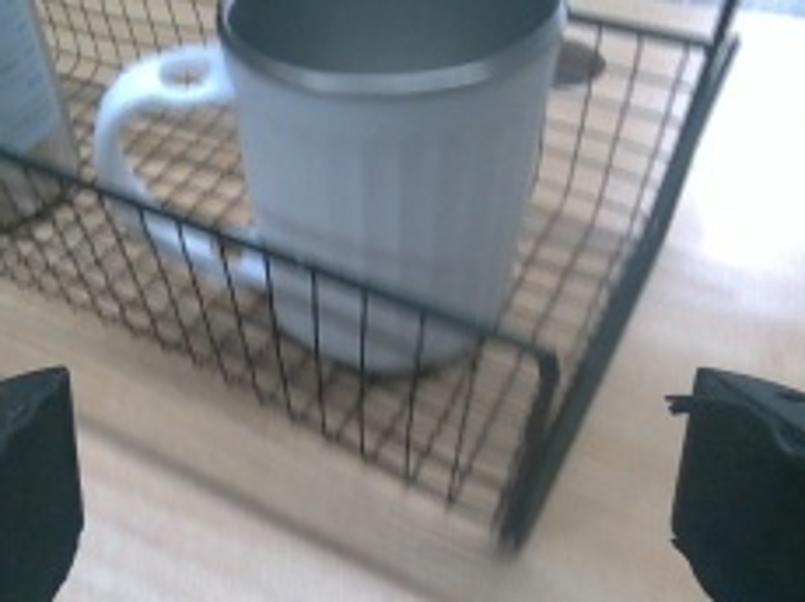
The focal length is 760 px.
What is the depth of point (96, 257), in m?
0.290
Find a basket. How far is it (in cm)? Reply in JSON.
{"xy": [428, 421], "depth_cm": 23.2}
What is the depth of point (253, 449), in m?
0.229
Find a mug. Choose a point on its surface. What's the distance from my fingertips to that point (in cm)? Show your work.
Where the fingertips would meet: pixel (370, 407), depth: about 11.2 cm
Mug: pixel (355, 215), depth: about 19.0 cm
Ahead = object depth - fingertip depth = 19.0 - 11.2 = 7.8 cm
Right of the fingertips: about 0.2 cm
Down from the fingertips: about -4.3 cm
Straight-line distance = sqrt(ahead^2 + right^2 + down^2) = sqrt(7.8^2 + 0.2^2 + (-4.3)^2) = 8.9 cm
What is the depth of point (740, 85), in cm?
34.0
